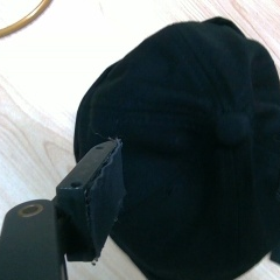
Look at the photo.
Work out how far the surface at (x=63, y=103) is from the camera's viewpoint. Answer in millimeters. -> About 231 millimeters from the camera.
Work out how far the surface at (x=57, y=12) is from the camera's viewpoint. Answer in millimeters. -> About 241 millimeters from the camera.
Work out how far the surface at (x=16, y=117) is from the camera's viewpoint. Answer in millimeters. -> About 229 millimeters from the camera.
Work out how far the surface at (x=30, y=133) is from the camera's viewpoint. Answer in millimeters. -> About 227 millimeters from the camera.
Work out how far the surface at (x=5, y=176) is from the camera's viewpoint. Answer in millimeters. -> About 223 millimeters from the camera.
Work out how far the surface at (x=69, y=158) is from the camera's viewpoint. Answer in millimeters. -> About 225 millimeters from the camera.
